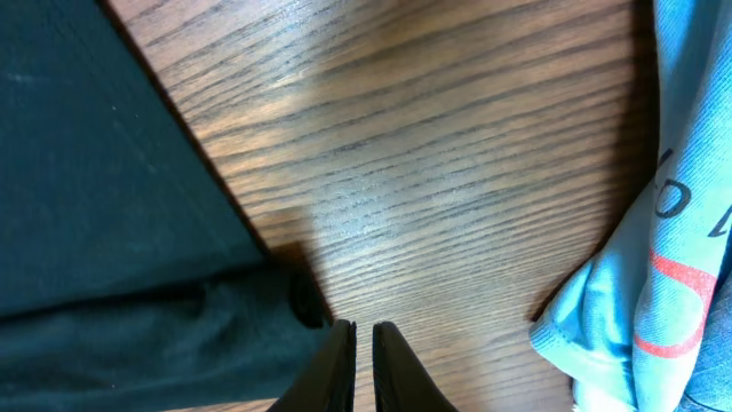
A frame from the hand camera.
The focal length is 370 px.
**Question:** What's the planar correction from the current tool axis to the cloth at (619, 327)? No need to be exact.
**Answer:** 12 cm to the right, 5 cm down

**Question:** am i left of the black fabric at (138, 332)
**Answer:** No

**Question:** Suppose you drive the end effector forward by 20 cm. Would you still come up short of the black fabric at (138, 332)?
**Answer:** No

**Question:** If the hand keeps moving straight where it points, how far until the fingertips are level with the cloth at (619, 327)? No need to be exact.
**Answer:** 6 cm

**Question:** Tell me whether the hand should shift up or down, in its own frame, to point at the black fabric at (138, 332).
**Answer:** Down

